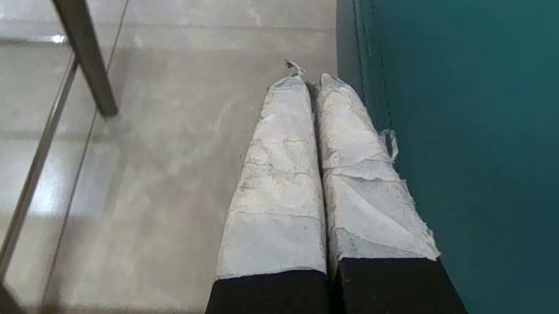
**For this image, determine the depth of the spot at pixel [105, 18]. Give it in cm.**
111.6 centimeters

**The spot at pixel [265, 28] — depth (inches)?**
43.9 inches

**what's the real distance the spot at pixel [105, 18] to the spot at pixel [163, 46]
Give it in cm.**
16.3 centimeters

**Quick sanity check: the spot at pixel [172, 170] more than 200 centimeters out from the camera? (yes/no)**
no

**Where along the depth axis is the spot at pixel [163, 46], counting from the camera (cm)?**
107.0 centimeters

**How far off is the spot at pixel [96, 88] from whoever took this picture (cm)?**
87.5 centimeters

